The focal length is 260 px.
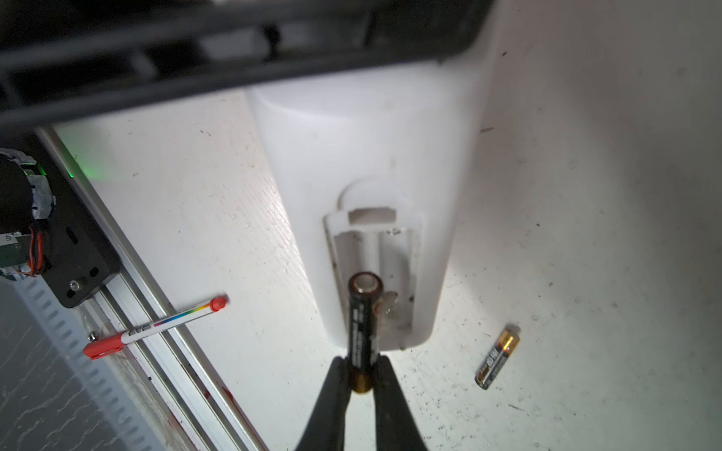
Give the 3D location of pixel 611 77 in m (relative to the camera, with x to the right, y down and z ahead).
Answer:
(0.149, -0.083, 0.151)

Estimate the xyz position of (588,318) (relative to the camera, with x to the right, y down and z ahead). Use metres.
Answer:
(0.154, 0.059, 0.174)

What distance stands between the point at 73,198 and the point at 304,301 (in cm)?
22.2

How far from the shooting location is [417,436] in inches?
2.40

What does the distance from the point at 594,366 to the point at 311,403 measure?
21.5 cm

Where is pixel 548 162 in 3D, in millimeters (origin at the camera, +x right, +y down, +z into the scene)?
(120, -38, 163)

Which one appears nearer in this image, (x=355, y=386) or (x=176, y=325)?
(x=355, y=386)

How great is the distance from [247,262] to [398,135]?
19.3cm

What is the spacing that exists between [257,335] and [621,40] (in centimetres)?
31.4

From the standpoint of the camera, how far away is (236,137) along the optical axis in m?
0.196

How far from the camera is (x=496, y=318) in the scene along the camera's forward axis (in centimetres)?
18.4

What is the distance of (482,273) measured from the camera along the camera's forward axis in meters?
0.181

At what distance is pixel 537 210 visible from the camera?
6.64 inches

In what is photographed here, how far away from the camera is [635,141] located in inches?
6.06

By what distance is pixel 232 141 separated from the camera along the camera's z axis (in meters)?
0.197

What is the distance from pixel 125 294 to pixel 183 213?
99mm

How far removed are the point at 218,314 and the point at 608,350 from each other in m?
0.296

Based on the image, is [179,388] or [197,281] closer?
[197,281]

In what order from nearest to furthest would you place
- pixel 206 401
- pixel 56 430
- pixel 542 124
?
pixel 542 124 < pixel 206 401 < pixel 56 430

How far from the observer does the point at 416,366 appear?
0.200 m

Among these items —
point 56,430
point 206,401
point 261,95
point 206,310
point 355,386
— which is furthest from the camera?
point 56,430

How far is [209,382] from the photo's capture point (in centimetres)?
23.6

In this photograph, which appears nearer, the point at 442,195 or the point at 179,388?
the point at 442,195
